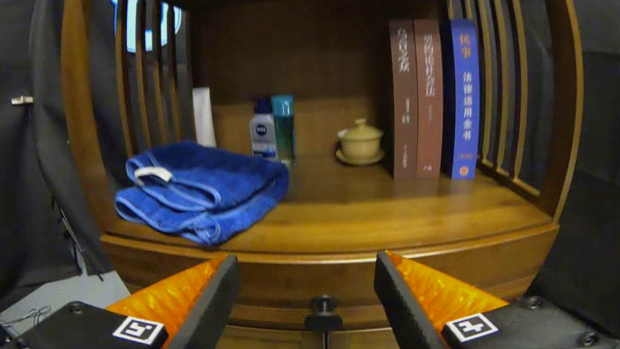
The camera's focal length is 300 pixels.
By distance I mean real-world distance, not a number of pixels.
Input: dist the spot at pixel (x=232, y=170) to the spot at pixel (x=153, y=317)? Roughly is fine. Use a full sentence.
Output: Measured point to point, the spot at pixel (x=232, y=170) and the spot at pixel (x=153, y=317) are 11 inches apart.
Input: Is it the case that the spot at pixel (x=147, y=238) lies farther from the camera than the spot at pixel (x=232, y=170)? Return a boolean.
Output: false
Input: Give me the depth of the spot at pixel (x=153, y=317). Roughly is fine. Use a full sentence.
Output: The depth of the spot at pixel (x=153, y=317) is 3 inches.
